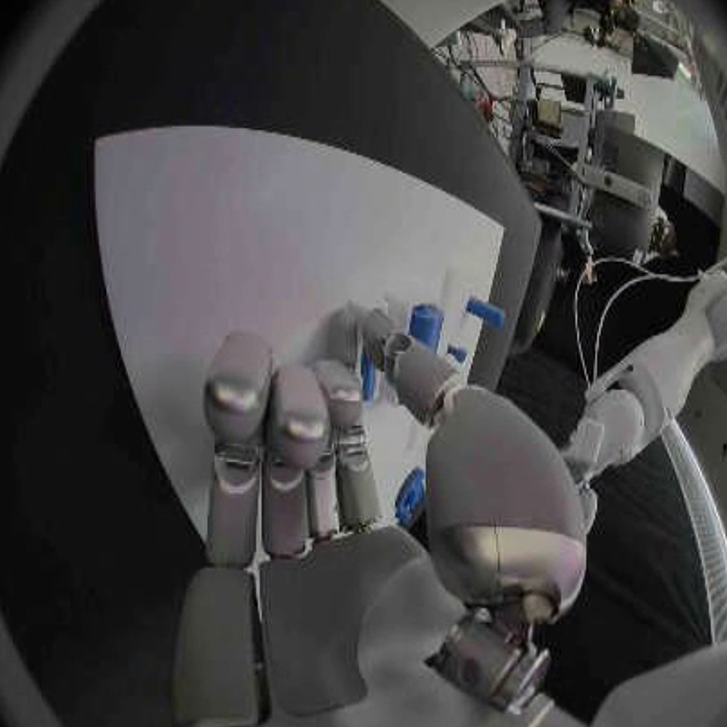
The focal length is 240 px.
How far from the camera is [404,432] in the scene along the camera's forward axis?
0.833 ft

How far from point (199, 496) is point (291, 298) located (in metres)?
0.096

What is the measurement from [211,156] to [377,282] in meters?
0.105

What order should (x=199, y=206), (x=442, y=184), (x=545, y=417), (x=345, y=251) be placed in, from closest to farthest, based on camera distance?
(x=199, y=206) < (x=345, y=251) < (x=442, y=184) < (x=545, y=417)

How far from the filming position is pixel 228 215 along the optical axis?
78 millimetres

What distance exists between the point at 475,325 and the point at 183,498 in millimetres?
339

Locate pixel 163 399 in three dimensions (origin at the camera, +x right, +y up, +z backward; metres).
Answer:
(-0.083, -0.010, -0.080)

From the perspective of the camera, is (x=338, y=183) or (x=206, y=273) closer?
(x=206, y=273)

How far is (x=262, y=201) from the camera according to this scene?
3.34 inches

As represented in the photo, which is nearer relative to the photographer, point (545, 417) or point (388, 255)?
point (388, 255)

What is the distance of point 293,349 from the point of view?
0.120 m

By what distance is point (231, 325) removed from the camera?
0.094m

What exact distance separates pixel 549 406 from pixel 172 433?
2468 mm

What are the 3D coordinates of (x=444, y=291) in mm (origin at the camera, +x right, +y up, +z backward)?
(74, 54, -211)

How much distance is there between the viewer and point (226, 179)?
7.2cm

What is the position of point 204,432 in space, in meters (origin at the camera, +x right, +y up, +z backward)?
(-0.075, -0.024, -0.099)

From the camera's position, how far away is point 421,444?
309 millimetres

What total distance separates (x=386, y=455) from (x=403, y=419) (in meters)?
0.035

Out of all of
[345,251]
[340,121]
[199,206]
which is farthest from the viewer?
[345,251]

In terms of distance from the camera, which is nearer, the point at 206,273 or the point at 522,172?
the point at 206,273

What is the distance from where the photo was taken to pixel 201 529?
10.9 cm

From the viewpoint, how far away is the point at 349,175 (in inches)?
4.20
